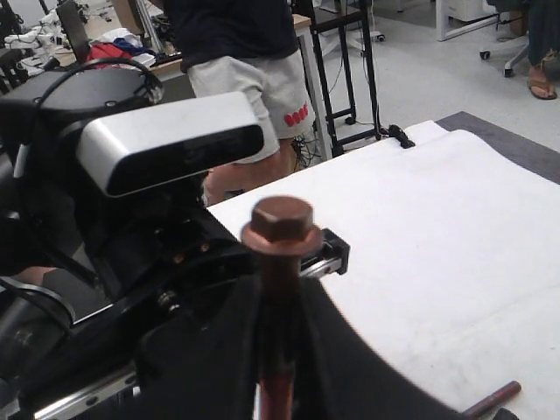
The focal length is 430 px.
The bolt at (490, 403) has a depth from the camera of 0.364 meters.
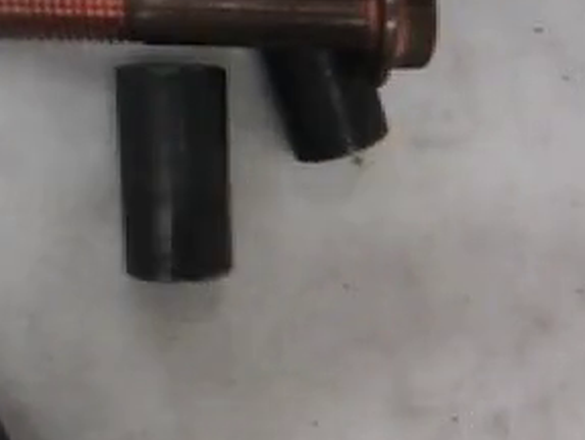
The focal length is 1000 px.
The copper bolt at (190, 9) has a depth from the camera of 0.157 meters.
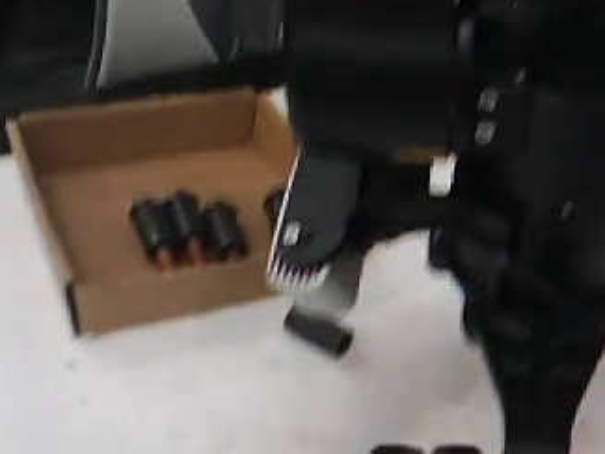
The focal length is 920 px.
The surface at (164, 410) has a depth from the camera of 0.442 meters.
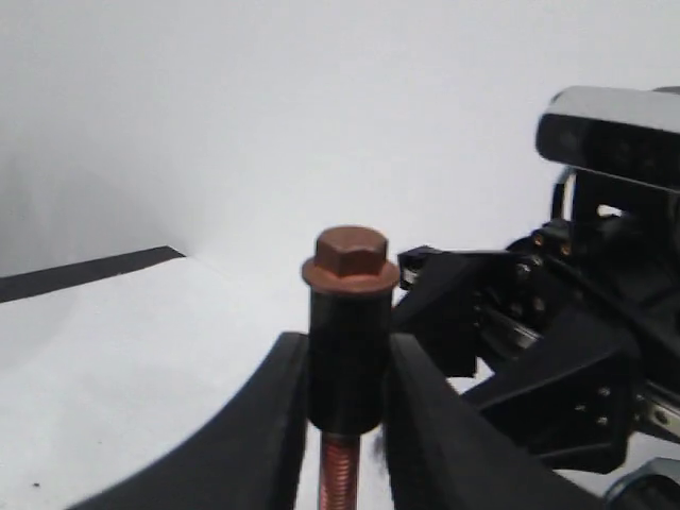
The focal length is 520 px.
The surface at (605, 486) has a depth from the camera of 0.679 meters.
